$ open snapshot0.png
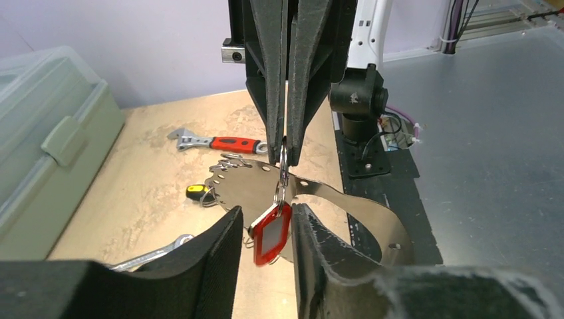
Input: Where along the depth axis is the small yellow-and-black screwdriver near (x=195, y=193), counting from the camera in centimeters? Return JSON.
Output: {"result_cm": 50.0}
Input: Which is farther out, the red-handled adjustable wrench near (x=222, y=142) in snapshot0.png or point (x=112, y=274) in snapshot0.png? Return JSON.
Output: {"result": "red-handled adjustable wrench near (x=222, y=142) in snapshot0.png"}
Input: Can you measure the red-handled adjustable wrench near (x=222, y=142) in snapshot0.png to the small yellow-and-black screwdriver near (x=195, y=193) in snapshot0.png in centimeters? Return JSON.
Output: {"result_cm": 13.8}
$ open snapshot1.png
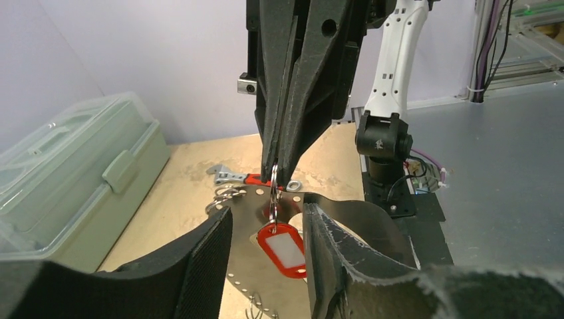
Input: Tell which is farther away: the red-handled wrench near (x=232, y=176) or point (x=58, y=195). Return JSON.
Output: {"result": "red-handled wrench near (x=232, y=176)"}
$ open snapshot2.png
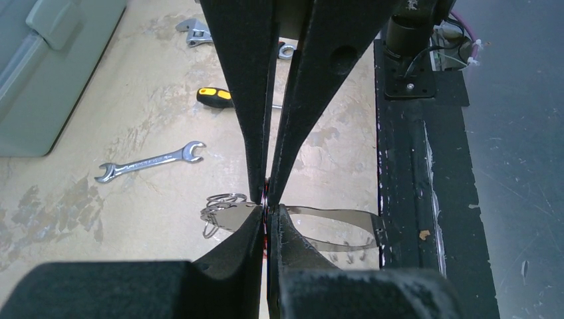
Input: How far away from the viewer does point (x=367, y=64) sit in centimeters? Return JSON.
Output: {"result_cm": 46.0}
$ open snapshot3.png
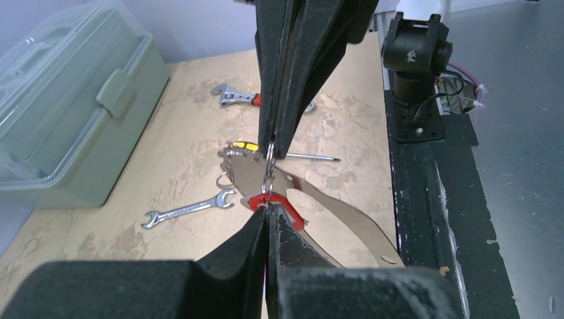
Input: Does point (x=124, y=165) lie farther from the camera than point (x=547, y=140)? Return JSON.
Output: {"result": true}
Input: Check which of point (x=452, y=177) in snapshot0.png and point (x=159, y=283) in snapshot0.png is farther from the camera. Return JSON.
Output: {"result": "point (x=452, y=177) in snapshot0.png"}
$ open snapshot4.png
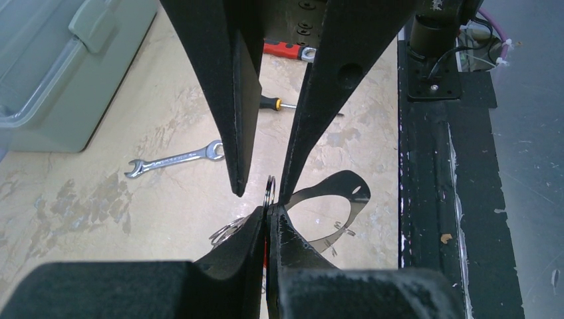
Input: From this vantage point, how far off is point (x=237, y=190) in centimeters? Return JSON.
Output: {"result_cm": 13.5}
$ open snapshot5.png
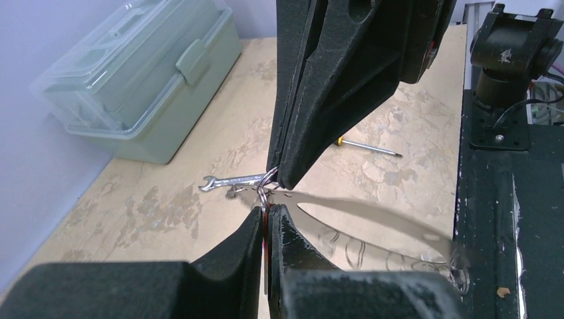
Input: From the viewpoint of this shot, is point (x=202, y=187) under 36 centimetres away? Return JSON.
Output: {"result": false}
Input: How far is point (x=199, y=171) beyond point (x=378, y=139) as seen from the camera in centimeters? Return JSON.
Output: {"result_cm": 7.9}
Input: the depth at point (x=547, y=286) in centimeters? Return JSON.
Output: {"result_cm": 29.6}
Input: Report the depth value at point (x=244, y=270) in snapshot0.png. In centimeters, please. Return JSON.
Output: {"result_cm": 41.7}
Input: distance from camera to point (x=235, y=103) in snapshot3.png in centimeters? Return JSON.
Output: {"result_cm": 62.4}
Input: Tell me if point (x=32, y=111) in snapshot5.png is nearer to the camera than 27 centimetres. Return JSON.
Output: {"result": false}
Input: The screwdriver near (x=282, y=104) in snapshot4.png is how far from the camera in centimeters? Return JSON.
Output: {"result_cm": 45.3}
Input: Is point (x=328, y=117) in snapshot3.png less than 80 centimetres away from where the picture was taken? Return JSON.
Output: {"result": true}
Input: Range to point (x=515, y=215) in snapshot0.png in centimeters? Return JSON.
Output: {"result_cm": 38.9}
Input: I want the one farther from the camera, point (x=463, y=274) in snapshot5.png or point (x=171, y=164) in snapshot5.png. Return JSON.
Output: {"result": "point (x=171, y=164) in snapshot5.png"}
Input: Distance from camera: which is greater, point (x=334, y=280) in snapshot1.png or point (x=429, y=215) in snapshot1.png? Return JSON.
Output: {"result": "point (x=429, y=215) in snapshot1.png"}
